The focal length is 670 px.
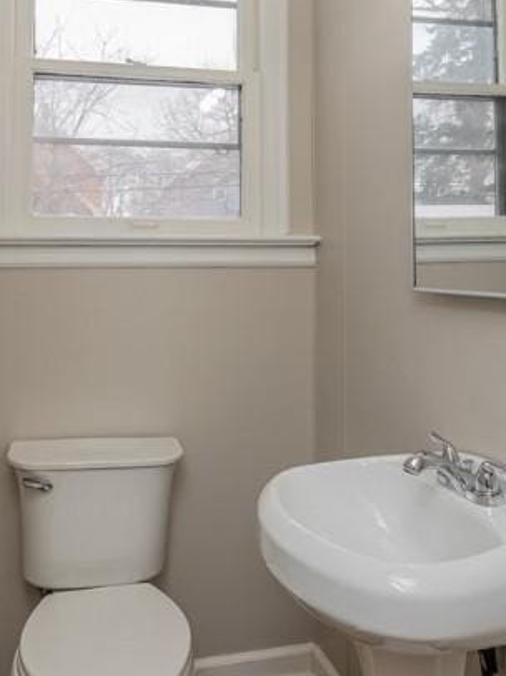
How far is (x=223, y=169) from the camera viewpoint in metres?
2.02

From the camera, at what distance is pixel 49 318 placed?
72.4 inches

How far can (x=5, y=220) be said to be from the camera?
1809 millimetres

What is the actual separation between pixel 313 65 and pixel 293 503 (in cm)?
139

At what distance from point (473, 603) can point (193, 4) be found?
1800 millimetres

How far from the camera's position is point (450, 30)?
53.7 inches

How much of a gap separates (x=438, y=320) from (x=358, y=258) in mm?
403

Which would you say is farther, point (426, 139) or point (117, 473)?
point (117, 473)

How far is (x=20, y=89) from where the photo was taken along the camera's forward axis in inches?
71.8

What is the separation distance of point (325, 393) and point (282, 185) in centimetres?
64

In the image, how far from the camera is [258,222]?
2.02 meters

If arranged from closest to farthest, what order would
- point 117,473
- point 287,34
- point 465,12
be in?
point 465,12
point 117,473
point 287,34

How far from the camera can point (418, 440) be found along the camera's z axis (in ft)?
5.03

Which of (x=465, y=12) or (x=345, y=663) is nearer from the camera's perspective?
(x=465, y=12)

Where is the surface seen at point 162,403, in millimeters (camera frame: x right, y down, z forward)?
(-267, 192, 1934)

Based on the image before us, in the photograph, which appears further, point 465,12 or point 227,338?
point 227,338

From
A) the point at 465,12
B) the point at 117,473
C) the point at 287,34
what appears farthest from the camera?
the point at 287,34

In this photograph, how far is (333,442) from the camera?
196cm

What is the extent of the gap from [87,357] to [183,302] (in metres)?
0.32

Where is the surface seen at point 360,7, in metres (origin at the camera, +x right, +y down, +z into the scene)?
(0.27, -0.85, 1.74)

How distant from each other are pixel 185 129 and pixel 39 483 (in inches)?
43.2

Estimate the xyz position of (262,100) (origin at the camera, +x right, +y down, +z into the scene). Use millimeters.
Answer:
(24, -711, 2015)

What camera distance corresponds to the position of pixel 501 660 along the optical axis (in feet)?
4.08
